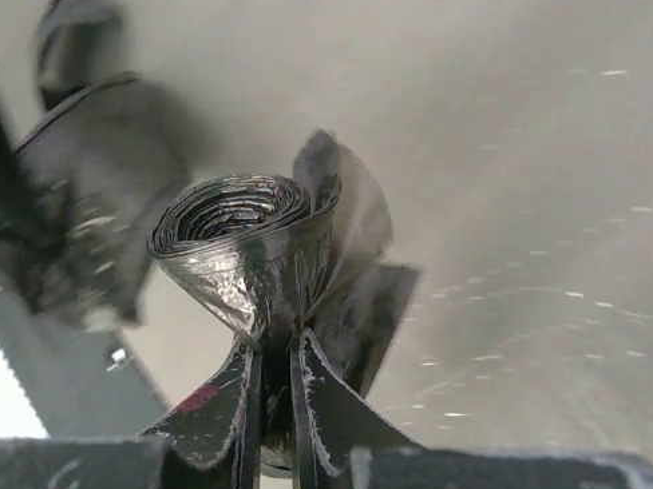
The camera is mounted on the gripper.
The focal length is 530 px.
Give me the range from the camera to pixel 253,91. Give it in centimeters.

Maybe 39.7 centimeters.

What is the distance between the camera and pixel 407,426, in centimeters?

It's about 33.6 centimeters away.

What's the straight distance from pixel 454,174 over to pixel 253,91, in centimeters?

Best guess: 16.3 centimeters.

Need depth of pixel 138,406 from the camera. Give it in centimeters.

Around 40.5 centimeters.

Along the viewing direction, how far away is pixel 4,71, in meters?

It's 0.496 meters away.

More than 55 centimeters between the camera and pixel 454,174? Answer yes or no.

No

